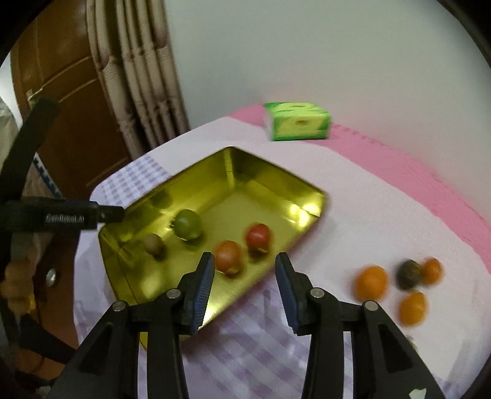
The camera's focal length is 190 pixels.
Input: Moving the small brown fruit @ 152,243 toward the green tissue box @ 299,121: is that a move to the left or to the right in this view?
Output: right
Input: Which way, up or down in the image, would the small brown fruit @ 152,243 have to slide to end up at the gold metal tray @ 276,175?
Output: up
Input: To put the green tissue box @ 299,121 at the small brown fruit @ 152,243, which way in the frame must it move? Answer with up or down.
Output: down
